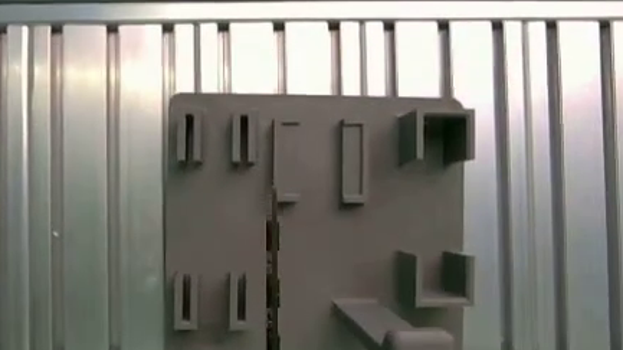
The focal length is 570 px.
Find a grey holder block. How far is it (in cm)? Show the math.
Position in the image: (456, 267)
Edges: (396, 279), (472, 279)
Apparent size = 472 - 396 = 76 px
Actual size ≈ 5.2 cm
Depth = focal length · actual size / apparent size = 570 · 5.2 / 76 = 39.0 cm
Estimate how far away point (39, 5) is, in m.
0.404
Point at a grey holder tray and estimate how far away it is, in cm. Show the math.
Position in the image: (363, 170)
Edges: (166, 252), (471, 256)
Apparent size = √((471 - 166)² + (256 - 252)²) = 305 px
Actual size ≈ 20.0 cm
Depth = focal length · actual size / apparent size = 570 · 20.0 / 305 = 37.4 cm
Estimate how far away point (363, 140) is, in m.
0.387
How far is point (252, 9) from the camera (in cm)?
40.6
